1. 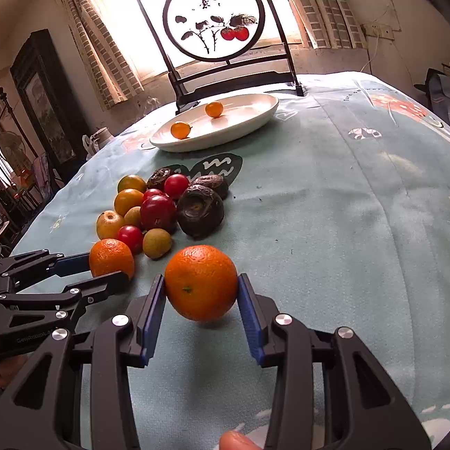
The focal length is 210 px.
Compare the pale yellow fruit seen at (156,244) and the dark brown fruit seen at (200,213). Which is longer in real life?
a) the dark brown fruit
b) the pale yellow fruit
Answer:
a
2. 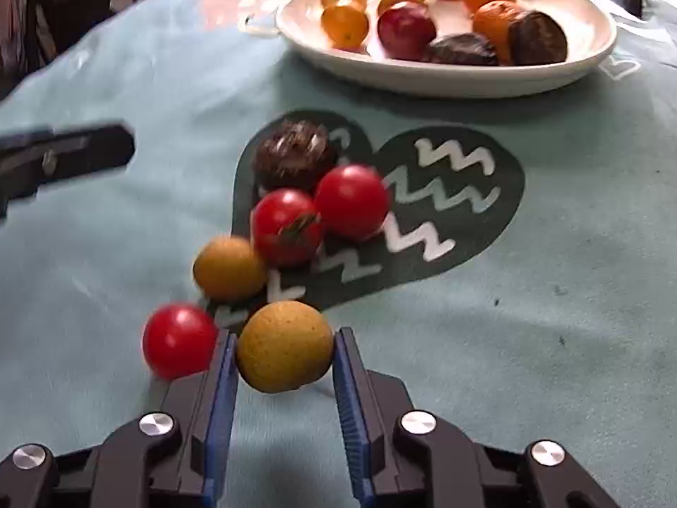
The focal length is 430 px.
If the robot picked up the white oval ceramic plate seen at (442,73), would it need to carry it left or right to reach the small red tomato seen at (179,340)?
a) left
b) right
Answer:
a
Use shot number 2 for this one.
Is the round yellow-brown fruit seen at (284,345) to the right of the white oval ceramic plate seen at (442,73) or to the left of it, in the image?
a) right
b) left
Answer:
b
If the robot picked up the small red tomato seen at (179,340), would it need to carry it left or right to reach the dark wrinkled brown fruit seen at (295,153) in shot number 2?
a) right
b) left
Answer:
a
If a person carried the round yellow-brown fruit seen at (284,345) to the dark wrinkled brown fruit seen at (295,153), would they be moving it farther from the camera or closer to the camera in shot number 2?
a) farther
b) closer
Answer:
a
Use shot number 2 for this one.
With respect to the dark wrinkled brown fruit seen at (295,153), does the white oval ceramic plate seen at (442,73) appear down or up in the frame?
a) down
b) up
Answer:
b
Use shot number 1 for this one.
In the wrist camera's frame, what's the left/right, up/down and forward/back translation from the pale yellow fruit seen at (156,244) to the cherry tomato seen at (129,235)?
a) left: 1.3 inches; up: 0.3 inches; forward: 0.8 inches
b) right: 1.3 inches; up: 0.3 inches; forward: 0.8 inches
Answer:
a
